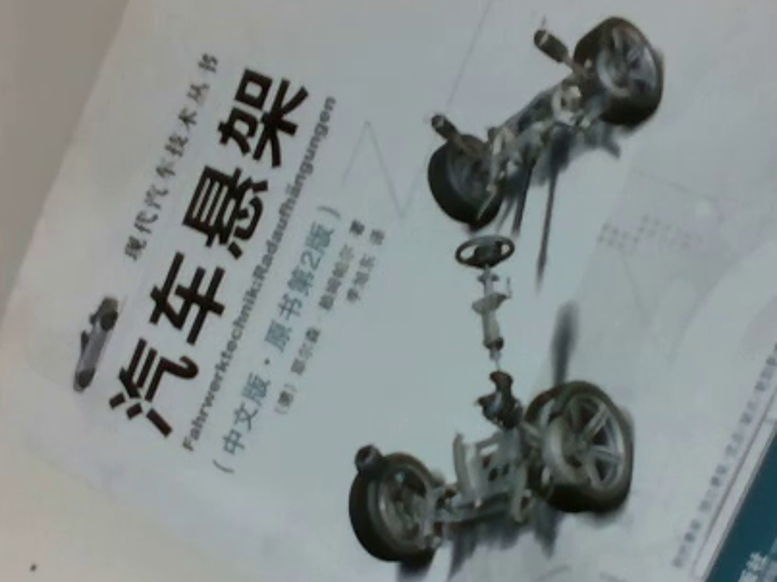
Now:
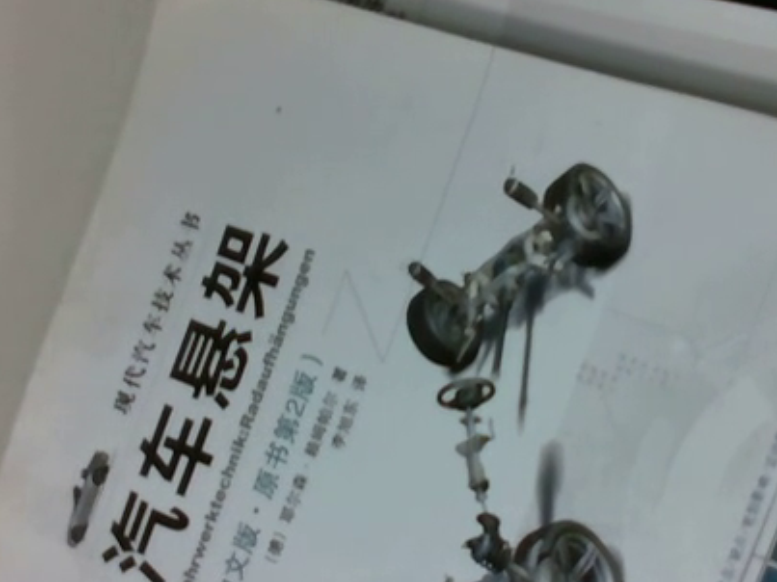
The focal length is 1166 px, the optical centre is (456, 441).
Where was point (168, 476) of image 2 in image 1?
[178, 325]
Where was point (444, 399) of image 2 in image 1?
[462, 256]
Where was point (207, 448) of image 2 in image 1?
[219, 297]
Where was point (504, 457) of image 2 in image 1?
[520, 316]
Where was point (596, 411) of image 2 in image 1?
[616, 272]
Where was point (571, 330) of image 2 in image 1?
[595, 190]
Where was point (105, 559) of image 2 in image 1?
[111, 406]
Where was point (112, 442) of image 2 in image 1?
[122, 288]
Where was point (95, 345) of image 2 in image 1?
[106, 189]
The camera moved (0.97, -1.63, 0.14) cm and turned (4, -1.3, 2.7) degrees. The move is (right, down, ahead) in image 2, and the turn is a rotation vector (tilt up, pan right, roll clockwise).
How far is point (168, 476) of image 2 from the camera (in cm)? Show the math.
In image 1: (178, 325)
Lens distortion: small
Without the rotation = (178, 325) rotated by (-4, 1.3, -2.7) degrees = (204, 420)
Shift in y = 420 - 476 = -56 px
Pixels from centre = 420 - 441 = -21 px
Depth = (focal length * move down - pixels from centre * move ahead) / shift = (1166 * (-1.63) - (-21) * 0.14) / (-56) = (-1900.58 - (-2.94)) / (-56) = -1897.64 / (-56) = 33.9 cm
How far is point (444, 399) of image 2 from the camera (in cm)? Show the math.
In image 1: (462, 256)
Lens distortion: small
Without the rotation = (462, 256) rotated by (-4, 1.3, -2.7) degrees = (482, 338)
Shift in y = 338 - 399 = -61 px
Pixels from centre = 338 - 441 = -103 px
Depth = (focal length * move down - pixels from centre * move ahead) / shift = (1166 * (-1.63) - (-103) * 0.14) / (-61) = (-1900.58 - (-14.42)) / (-61) = -1886.16 / (-61) = 30.9 cm
